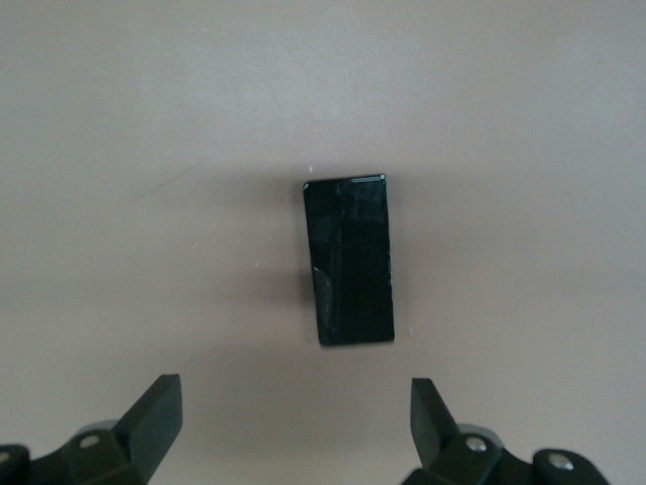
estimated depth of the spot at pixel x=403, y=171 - 13.1 inches
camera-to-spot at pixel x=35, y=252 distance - 13.3 inches
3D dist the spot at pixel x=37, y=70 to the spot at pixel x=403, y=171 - 11.8 inches
